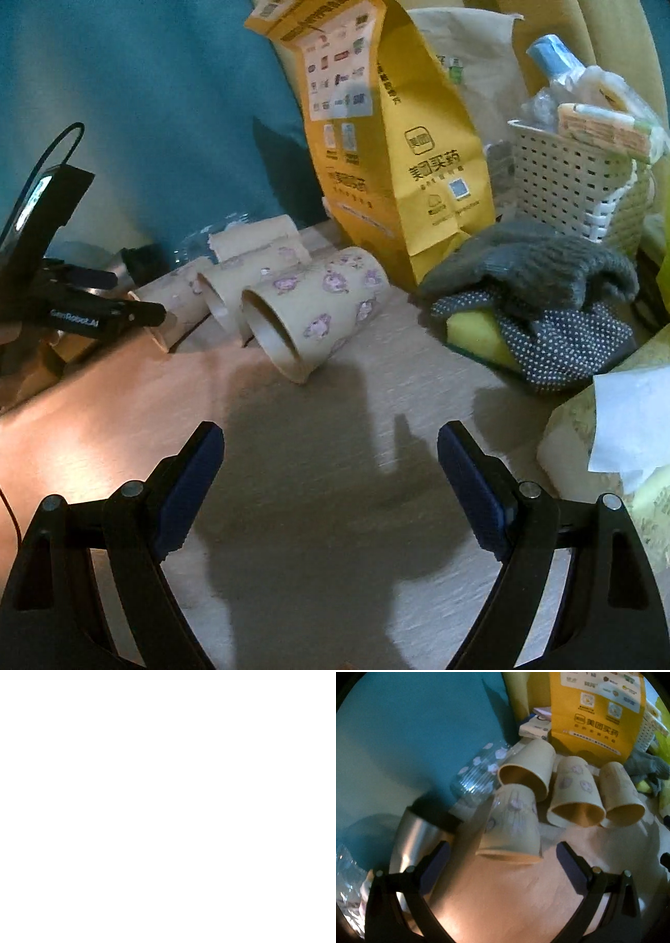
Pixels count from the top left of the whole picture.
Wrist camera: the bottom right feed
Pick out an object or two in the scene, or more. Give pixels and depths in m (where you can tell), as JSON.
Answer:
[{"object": "steel flask", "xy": [417, 838], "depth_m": 0.116}, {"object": "clear ribbed cup", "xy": [478, 774]}]

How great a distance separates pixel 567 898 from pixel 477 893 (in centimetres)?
12.4

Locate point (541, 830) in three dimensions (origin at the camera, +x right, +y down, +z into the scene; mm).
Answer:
(54, 33, 170)

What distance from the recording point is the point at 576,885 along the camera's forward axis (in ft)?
0.219

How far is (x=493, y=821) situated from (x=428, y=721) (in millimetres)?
149

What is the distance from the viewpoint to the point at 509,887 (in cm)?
14.5

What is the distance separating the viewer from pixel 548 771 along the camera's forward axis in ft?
0.484

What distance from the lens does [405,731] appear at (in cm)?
9.7

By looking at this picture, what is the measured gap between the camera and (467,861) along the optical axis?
17.2 cm

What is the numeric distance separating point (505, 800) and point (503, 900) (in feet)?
0.435

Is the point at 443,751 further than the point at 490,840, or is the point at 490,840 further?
the point at 443,751

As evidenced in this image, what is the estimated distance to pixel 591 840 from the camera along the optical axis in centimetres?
14.5

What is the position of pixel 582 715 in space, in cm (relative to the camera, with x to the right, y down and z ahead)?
(12.0, -13.8, 12.5)

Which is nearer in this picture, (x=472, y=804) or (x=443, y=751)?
(x=443, y=751)

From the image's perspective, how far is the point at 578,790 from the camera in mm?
113

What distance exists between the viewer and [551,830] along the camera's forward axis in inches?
6.57

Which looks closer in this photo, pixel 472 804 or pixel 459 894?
pixel 459 894
